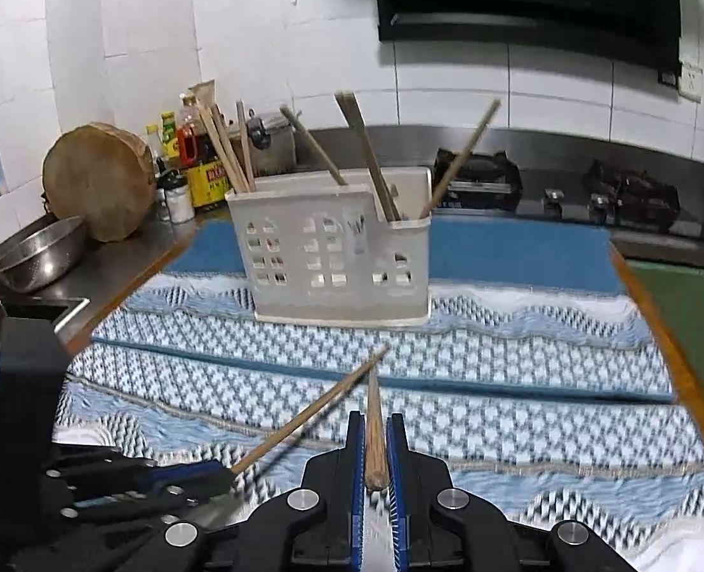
Q: What's the distance to point (498, 299) from the camera position in m? Round it. Reply in plain English.
A: Somewhere near 0.42 meters.
Q: I'd like the distance from the camera to point (311, 543). (in m) Round it. Reply in plain English.
A: About 0.06 meters from the camera.
Q: Do you think point (482, 531) or point (43, 448) is closer to the camera? Reply in plain English.
A: Point (482, 531), it seems.
Q: Roughly how far is point (43, 448) from point (580, 516) in the actual scene in m? Round it. Reply in plain English.
A: roughly 0.29 meters
Q: What depth does the camera see point (567, 338) at in m? Round it. Reply in plain English.
A: It's about 0.34 meters away.
Q: Using depth, how far is point (498, 299) from point (393, 53) in m? Round it. Reply in plain English.
A: About 0.92 meters, straight-line.
Q: is point (580, 516) closer than 0.15 meters to the camera
A: No
Q: Tell me how far it is between point (482, 531) and point (311, 543). (in m) Round it. Reply in plain English.
A: About 0.03 meters apart.
